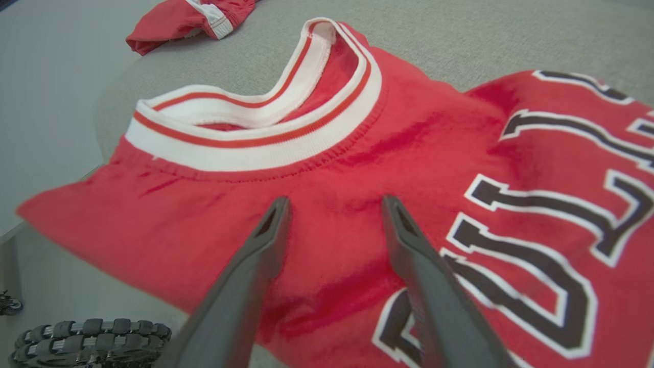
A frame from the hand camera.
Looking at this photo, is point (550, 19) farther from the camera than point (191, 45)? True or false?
False.
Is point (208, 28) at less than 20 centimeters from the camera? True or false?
False.
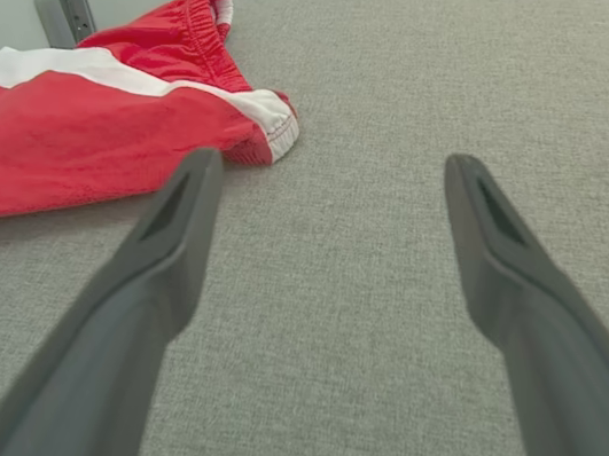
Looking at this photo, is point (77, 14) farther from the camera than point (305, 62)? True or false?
True.
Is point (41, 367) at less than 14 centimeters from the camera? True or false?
True.
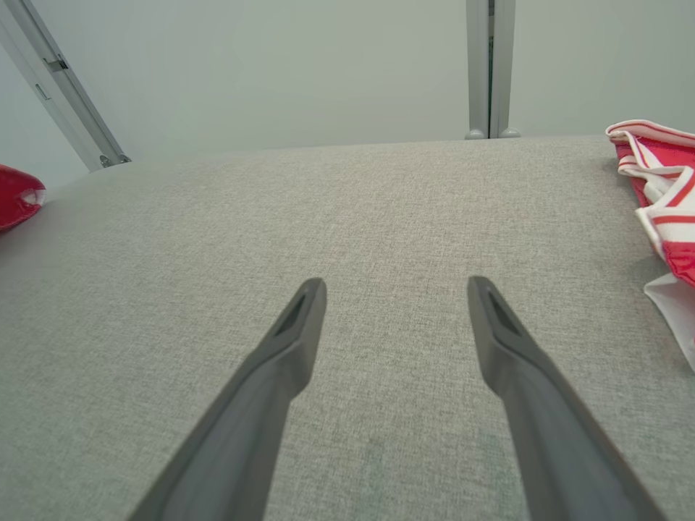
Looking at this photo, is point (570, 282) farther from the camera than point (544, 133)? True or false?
False.
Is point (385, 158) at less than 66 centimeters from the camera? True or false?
True.
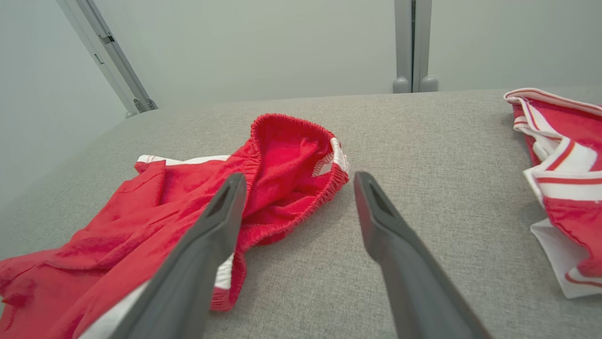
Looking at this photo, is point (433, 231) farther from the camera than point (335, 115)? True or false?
False.
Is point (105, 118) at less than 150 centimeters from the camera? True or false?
True.
